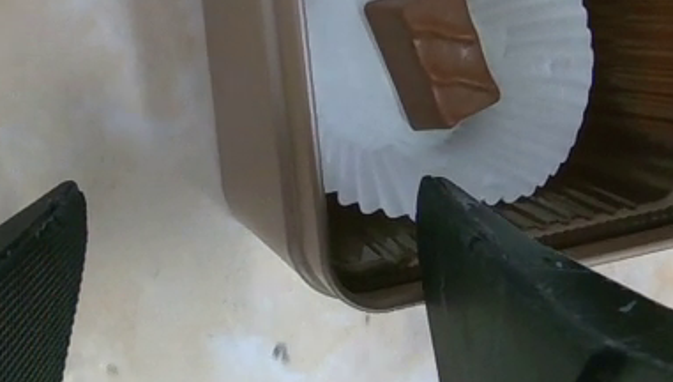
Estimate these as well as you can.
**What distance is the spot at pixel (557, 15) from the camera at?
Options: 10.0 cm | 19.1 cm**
19.1 cm

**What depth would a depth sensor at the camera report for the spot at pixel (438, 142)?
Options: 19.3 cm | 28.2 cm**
19.3 cm

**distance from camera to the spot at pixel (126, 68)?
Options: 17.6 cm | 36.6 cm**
17.6 cm

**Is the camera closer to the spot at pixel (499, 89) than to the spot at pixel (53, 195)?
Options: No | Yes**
No

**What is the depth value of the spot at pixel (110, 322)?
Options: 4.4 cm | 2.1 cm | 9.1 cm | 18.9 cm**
18.9 cm

